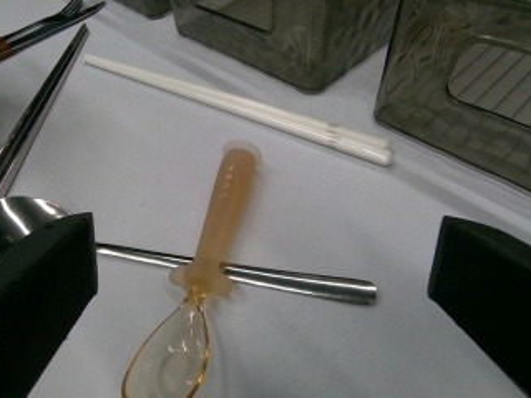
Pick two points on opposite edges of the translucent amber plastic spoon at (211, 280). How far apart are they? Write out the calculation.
Physical span ≈ 2.6 cm
Opposite edges: (179, 267), (231, 289)
Span in the image = sqrt((231 - 179)^2 + (289 - 267)^2) = 56 px
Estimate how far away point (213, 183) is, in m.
0.194
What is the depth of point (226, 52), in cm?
27.0
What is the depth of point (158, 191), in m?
0.194
